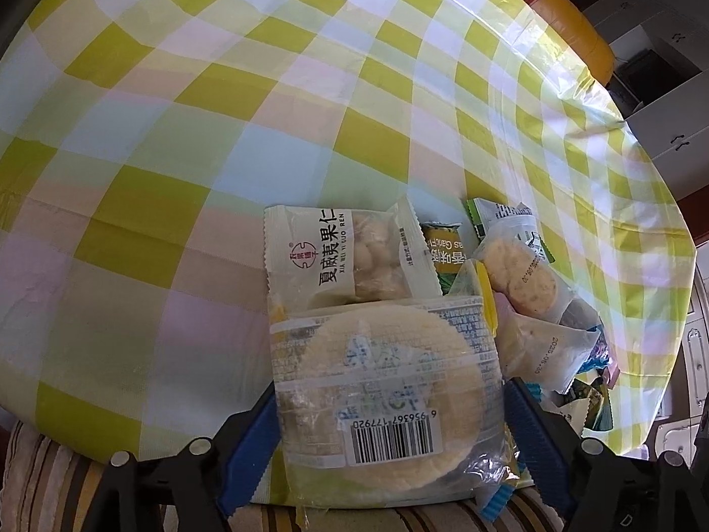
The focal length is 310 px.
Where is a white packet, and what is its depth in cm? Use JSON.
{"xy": [324, 256], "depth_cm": 13.9}
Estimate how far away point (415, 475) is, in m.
0.087
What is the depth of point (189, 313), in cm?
10.7
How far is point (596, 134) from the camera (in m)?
0.424
